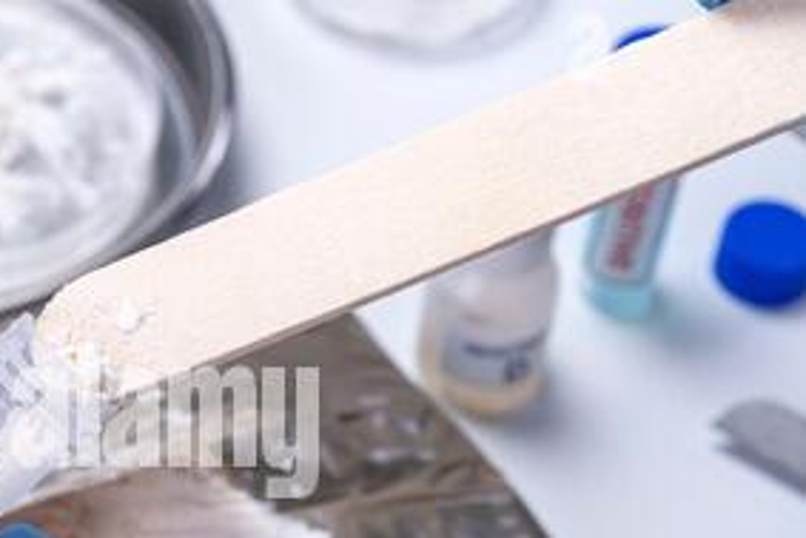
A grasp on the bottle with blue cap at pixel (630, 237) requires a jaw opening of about 1.8 centimeters.
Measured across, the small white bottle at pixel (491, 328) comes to 3.0 centimeters.
